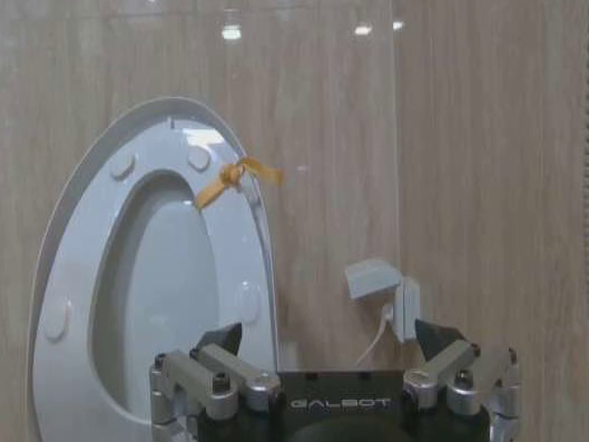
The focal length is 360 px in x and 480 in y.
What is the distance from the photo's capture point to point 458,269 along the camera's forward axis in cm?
57.4

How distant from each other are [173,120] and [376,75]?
1.672 ft

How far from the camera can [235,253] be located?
585 mm

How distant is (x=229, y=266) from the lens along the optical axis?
58.0cm

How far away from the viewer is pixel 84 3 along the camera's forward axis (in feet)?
2.977

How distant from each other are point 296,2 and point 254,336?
25.62 inches

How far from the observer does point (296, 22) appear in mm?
904

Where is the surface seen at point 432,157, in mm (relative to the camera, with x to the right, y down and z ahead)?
(264, -91, 669)

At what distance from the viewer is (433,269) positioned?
679mm

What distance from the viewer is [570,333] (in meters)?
0.328

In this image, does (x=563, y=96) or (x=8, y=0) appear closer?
(x=563, y=96)

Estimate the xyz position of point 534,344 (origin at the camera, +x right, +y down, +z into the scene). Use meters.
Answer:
(0.270, 0.104, 0.383)

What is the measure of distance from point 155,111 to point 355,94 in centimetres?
48.1

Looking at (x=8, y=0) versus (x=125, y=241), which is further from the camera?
(x=8, y=0)

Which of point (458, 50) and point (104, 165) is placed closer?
point (458, 50)

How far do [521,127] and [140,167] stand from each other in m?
0.578

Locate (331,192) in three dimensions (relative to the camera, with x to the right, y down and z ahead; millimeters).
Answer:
(96, -56, 919)

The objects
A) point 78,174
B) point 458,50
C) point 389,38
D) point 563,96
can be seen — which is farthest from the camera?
point 389,38

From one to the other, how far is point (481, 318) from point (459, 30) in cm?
33.3

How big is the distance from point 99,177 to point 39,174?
15.43 inches

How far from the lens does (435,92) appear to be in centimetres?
64.1

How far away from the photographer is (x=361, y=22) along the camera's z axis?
90.0 cm

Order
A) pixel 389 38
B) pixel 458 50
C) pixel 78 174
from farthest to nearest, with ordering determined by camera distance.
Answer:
pixel 389 38
pixel 78 174
pixel 458 50
